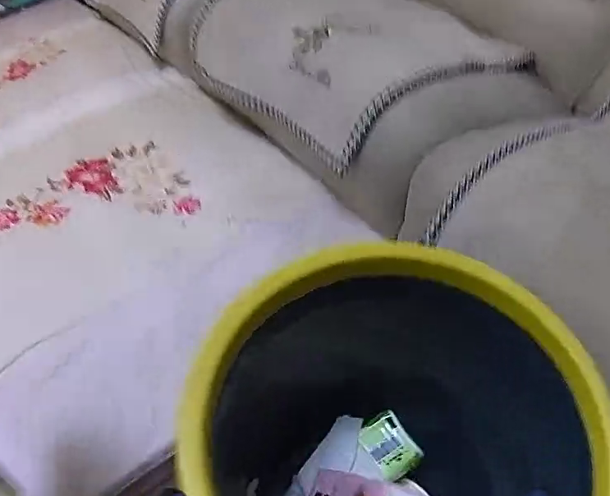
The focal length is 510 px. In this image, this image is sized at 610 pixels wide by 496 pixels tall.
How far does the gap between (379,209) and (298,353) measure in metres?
0.617

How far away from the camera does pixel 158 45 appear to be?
1302mm

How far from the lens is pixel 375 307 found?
11.89 inches

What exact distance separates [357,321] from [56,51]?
5.218 feet

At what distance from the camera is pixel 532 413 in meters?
0.279

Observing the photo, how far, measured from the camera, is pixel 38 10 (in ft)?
5.602

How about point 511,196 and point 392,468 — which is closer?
point 392,468

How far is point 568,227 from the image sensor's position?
657 mm

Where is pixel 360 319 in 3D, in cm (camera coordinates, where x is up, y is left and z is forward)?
(-4.4, -3.4, 30.7)

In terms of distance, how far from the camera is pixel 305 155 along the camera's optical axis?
39.21 inches

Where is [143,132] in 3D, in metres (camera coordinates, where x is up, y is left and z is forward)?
(0.283, 0.376, 1.127)

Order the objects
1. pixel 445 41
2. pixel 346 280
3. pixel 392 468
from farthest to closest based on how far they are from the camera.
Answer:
pixel 445 41, pixel 392 468, pixel 346 280

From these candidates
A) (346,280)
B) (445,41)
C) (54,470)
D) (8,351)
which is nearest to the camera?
(346,280)

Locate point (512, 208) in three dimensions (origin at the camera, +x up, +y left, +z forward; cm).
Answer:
(6.7, -29.4, 68.5)

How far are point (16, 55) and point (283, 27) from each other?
105.8 centimetres

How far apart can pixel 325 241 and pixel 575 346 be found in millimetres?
688

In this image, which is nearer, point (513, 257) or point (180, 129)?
point (513, 257)

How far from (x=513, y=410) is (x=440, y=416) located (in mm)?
70

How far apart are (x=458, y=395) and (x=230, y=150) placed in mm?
876

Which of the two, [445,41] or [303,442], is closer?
[303,442]

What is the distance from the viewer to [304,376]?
320mm

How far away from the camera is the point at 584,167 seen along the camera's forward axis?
0.744 metres

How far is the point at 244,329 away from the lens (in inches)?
9.67
